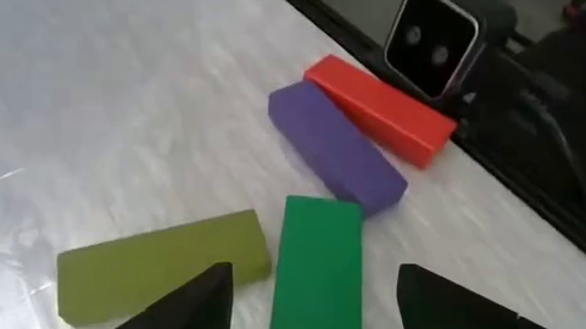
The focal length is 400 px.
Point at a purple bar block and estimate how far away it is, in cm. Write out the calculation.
Pixel: (342, 157)
Edges: (311, 169), (356, 127)
Apparent size = √((356 − 311)² + (169 − 127)²) = 62 px
Physical size ≈ 2.8 cm
Depth = focal length × physical size / apparent size = 400 × 2.8 / 62 = 18.1 cm
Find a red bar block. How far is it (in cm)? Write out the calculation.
Pixel: (405, 126)
Edges: (307, 70), (441, 147)
Apparent size = √((441 − 307)² + (147 − 70)²) = 155 px
Physical size ≈ 7.5 cm
Depth = focal length × physical size / apparent size = 400 × 7.5 / 155 = 19.4 cm
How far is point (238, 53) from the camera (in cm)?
23.3
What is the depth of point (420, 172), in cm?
18.6
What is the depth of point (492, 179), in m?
0.185
